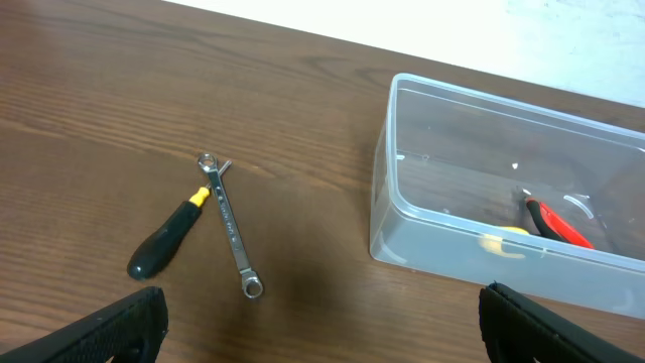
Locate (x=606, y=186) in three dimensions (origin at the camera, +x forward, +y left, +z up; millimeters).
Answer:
(390, -339, -4)

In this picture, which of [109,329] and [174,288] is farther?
[174,288]

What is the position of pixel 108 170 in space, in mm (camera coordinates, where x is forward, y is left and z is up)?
(334, 223, 12)

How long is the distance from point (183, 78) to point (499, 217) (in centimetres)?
44.8

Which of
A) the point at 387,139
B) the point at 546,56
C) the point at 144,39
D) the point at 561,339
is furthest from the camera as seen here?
the point at 546,56

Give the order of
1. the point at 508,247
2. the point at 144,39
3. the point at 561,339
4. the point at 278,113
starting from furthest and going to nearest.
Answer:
1. the point at 144,39
2. the point at 278,113
3. the point at 508,247
4. the point at 561,339

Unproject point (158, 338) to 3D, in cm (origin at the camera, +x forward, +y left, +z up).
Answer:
(9.4, 4.8, -4.5)

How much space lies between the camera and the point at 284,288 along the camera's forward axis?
280mm

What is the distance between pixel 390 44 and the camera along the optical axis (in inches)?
23.54

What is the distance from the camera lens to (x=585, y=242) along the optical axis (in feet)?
1.119

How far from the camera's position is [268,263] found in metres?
0.294

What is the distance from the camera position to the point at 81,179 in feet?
1.055

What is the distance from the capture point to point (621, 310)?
31.1 cm

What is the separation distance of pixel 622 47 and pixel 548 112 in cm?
34.9

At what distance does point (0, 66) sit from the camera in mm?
411

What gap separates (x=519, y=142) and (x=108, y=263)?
0.437m

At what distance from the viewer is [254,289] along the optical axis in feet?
0.898

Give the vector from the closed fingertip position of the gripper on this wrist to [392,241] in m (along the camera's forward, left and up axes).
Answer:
(0.177, -0.057, -0.015)

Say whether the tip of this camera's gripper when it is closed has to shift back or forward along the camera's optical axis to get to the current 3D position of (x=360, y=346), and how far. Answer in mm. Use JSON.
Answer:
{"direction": "forward", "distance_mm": 163}

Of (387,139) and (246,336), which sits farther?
(387,139)

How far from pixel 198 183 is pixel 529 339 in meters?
0.326

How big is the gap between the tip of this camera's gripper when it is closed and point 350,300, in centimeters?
20.1

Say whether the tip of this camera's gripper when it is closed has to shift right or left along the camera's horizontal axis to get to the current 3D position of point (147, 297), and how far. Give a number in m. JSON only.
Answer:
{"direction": "left", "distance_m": 0.047}

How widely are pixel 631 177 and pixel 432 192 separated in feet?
0.730

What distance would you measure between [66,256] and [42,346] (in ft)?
0.873

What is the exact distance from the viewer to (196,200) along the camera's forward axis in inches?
12.27

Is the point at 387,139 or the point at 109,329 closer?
the point at 109,329
